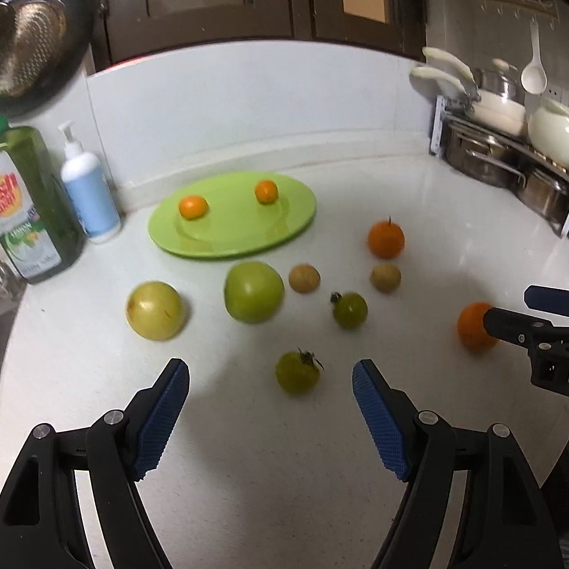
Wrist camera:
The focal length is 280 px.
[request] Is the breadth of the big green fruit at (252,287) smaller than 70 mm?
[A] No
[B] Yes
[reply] [B]
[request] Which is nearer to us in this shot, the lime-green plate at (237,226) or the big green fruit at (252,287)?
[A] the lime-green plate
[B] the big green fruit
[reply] [B]
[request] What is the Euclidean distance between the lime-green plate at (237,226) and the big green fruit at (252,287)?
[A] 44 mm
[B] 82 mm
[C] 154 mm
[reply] [C]
